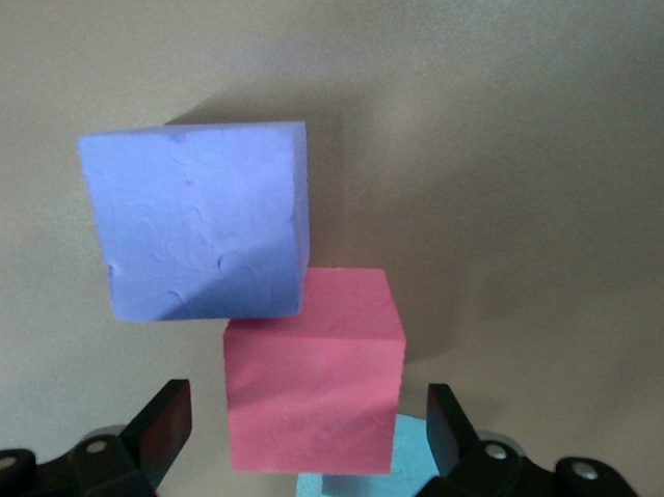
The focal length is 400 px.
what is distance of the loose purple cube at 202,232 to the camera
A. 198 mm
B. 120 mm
B
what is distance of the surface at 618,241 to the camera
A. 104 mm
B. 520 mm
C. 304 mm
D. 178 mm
D
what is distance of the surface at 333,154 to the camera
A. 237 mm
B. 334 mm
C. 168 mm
C
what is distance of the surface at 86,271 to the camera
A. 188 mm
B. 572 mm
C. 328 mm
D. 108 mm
A
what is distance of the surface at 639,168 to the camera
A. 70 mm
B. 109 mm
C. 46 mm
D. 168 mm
D
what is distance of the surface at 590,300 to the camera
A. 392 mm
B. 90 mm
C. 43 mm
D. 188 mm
D
